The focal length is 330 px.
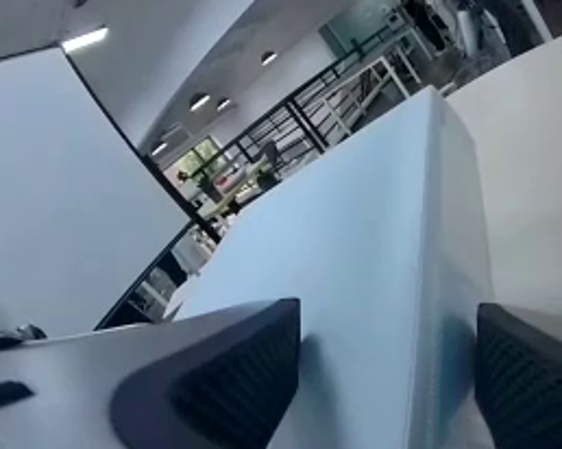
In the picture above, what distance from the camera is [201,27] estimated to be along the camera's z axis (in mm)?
3941

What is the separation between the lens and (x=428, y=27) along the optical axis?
4.255 m

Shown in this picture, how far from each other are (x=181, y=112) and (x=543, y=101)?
19.100ft

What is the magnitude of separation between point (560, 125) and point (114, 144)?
4.536ft

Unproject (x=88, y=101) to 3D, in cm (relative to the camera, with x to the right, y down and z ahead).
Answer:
(-76.4, -42.8, 122.2)

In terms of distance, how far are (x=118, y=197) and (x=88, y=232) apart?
0.546ft

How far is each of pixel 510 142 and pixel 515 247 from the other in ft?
0.623

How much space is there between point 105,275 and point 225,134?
4.866 meters

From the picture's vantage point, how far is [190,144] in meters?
5.556

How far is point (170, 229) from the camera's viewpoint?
4.295 ft

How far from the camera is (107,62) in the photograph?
4.917 meters

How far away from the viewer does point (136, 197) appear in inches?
49.59

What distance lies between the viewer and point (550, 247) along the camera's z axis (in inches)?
8.47

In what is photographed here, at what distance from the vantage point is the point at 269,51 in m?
5.159

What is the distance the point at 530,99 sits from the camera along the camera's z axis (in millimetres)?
379

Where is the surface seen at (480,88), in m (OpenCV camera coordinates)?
(0.395, -0.271, 0.545)

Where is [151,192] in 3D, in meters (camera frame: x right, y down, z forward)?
(-0.494, -0.107, 1.303)
